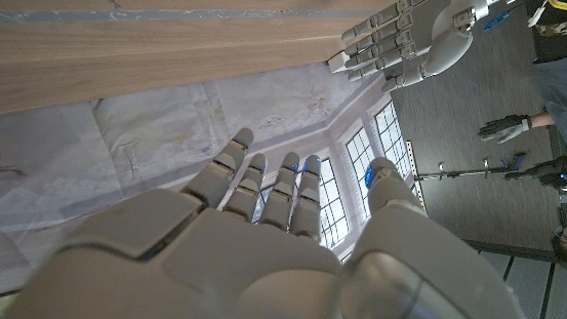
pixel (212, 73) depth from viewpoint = 57.1 cm
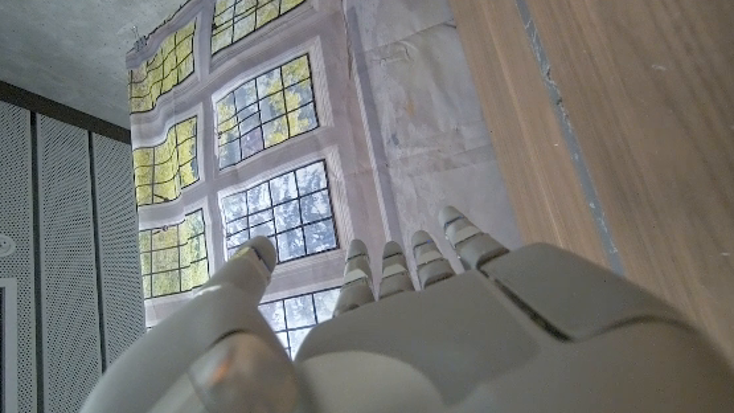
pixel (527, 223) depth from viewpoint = 43.5 cm
